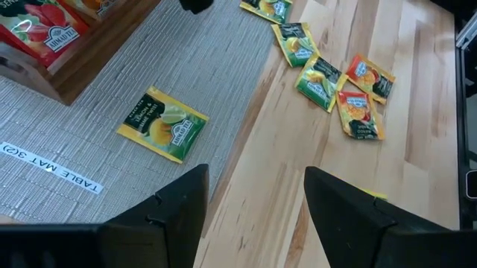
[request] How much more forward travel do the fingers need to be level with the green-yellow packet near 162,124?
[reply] 0.16m
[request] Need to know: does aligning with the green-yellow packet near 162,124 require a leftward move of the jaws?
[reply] yes
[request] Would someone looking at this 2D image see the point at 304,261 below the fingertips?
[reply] yes
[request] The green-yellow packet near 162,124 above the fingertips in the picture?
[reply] yes
